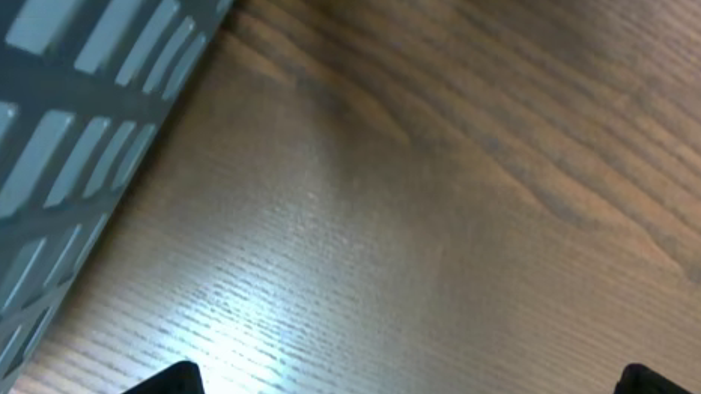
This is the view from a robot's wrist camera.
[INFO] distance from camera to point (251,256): 23.5 centimetres
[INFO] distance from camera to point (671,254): 23.5 centimetres
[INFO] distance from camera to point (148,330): 23.6 centimetres
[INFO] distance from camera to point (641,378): 7.9 centimetres
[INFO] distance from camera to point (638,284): 23.5 centimetres
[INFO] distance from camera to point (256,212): 23.4 centimetres
